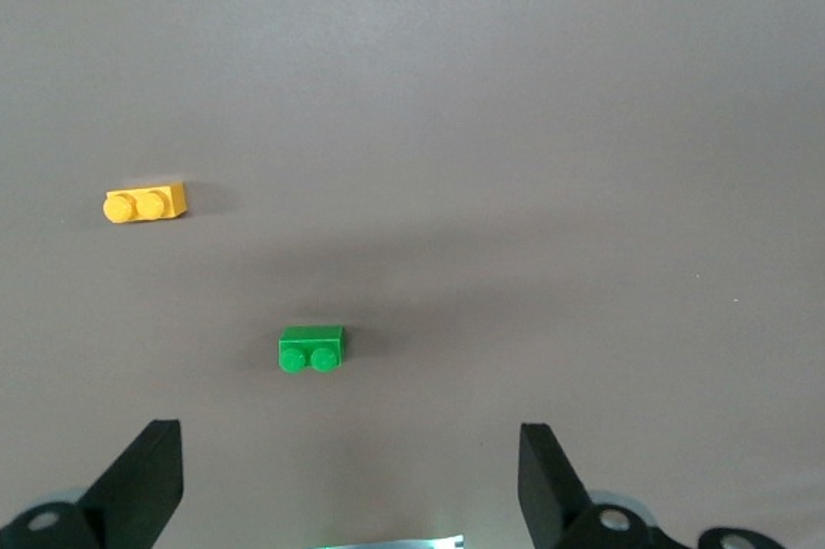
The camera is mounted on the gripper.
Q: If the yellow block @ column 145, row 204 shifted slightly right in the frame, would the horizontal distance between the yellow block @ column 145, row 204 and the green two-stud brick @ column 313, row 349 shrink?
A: yes
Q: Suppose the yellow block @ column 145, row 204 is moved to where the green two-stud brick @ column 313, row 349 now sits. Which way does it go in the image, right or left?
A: right
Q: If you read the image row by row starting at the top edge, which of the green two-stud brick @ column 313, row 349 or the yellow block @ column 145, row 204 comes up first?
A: the yellow block
